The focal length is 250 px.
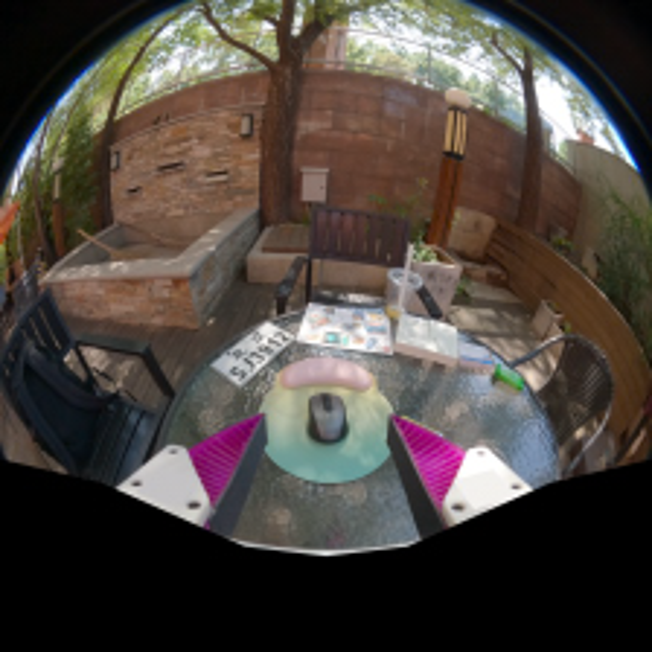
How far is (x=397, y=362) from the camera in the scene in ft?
1.72

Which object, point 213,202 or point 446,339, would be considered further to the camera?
point 213,202

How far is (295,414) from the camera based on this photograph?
39.9 centimetres

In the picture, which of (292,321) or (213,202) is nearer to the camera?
(292,321)

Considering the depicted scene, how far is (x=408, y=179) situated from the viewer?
2863 mm

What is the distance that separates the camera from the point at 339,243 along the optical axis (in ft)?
3.96

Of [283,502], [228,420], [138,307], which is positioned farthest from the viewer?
[138,307]

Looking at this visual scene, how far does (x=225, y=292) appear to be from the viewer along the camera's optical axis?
209.4cm

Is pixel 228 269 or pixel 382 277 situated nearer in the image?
pixel 228 269

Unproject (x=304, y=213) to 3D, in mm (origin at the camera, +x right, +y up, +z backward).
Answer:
(-297, 1484, -3173)

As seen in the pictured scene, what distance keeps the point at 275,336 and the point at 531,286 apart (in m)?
3.19

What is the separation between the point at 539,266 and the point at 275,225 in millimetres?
3285

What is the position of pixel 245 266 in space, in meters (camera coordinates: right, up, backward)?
(-0.857, 0.627, -2.576)

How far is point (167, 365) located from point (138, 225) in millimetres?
2993

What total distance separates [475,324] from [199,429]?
2304mm

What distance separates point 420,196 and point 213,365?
11.388ft

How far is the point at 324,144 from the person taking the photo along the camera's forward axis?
261.1cm

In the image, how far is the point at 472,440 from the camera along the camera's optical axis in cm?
36.7

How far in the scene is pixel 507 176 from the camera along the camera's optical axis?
8.436ft

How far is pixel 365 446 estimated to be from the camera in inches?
14.25

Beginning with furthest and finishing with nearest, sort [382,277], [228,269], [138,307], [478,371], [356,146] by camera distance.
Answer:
[356,146] → [382,277] → [228,269] → [138,307] → [478,371]

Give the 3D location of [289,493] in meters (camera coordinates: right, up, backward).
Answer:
(-0.051, -0.231, -0.292)

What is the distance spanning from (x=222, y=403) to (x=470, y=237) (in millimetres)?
3766
